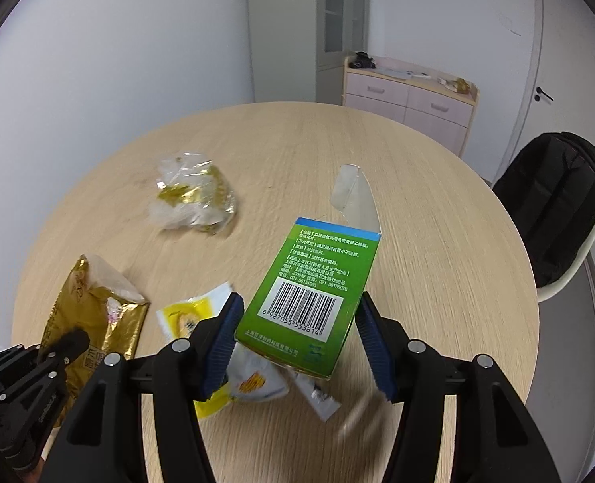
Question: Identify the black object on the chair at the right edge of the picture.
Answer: It is a black backpack.

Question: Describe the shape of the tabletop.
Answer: The tabletop is round.

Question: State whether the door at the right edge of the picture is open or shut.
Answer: Shut

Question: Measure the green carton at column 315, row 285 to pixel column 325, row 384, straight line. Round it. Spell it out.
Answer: Ten centimetres.

